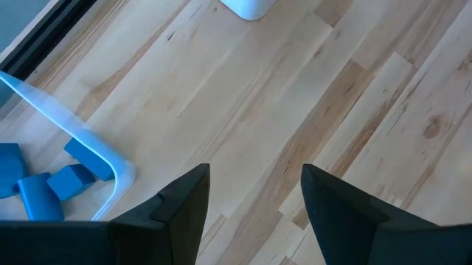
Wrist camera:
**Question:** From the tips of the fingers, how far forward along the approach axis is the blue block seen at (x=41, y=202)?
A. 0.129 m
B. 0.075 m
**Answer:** A

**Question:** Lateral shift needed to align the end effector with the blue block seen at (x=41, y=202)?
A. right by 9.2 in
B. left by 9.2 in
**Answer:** B

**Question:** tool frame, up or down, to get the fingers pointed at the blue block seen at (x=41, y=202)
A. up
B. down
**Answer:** B

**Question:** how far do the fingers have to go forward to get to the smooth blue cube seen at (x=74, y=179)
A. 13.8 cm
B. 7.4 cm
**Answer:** A

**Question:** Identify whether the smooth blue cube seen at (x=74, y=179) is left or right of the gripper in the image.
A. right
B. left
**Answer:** B

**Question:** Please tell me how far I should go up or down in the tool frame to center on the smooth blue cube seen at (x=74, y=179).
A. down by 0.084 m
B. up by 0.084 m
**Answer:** A

